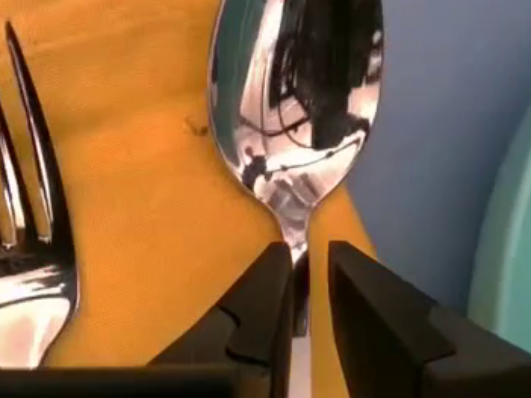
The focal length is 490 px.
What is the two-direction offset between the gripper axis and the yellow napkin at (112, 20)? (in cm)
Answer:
4.3 left; 5.0 up
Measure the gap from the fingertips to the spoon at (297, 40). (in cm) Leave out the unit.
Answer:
4.8
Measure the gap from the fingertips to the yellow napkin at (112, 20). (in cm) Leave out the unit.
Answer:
6.8
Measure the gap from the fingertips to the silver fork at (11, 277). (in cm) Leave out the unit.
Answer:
6.2
